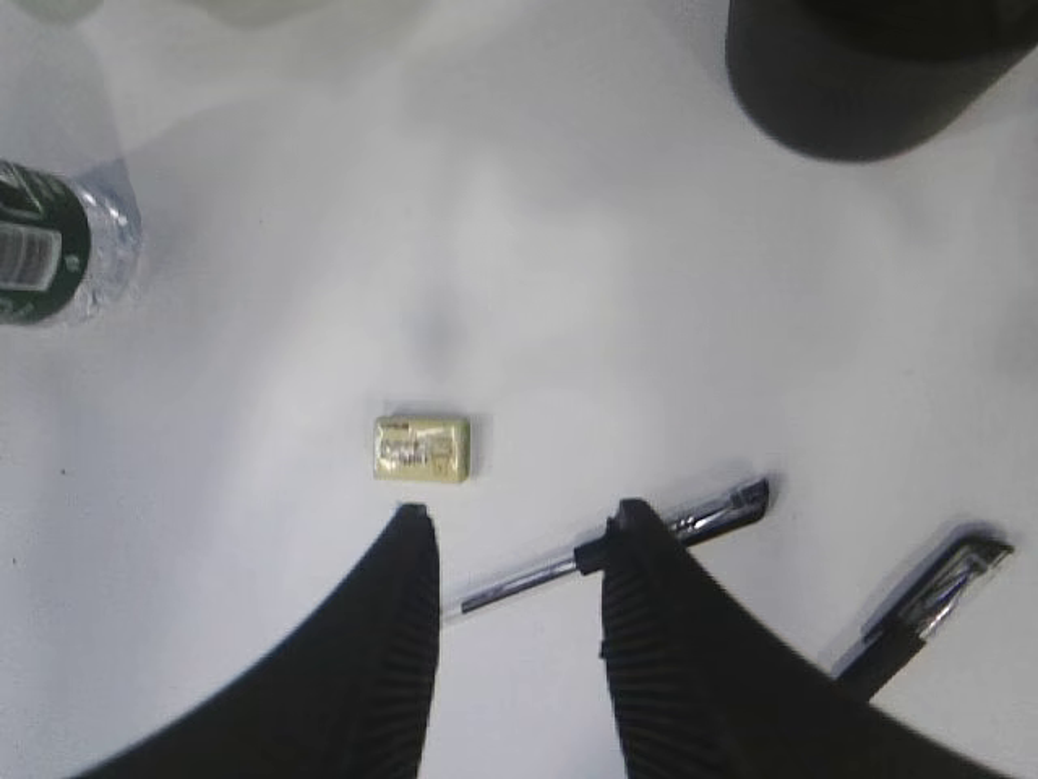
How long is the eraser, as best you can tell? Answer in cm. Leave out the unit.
3.7
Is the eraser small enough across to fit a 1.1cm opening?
no
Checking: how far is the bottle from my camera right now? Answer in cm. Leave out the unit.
25.9
